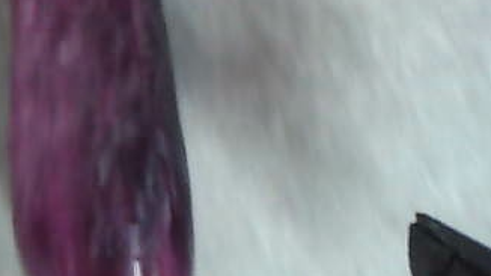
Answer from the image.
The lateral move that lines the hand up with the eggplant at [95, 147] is 2.2 cm to the left.
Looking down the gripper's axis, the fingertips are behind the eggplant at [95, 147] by 2.0 cm.
